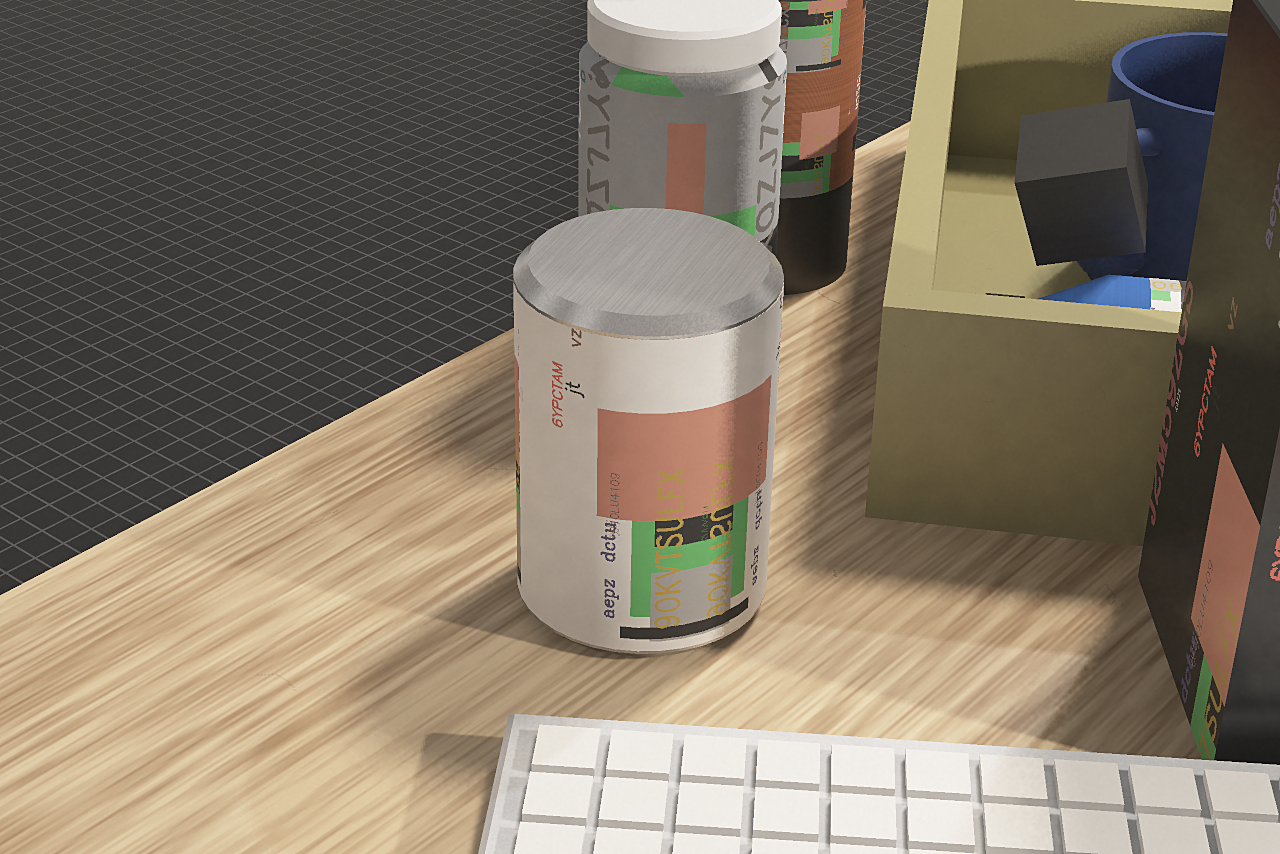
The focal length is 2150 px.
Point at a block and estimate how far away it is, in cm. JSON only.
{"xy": [1082, 183], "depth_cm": 70.5}
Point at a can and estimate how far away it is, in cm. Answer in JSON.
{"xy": [645, 427], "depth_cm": 57.1}
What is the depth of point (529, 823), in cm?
52.7
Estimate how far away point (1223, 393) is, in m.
0.56
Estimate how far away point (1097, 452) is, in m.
0.65
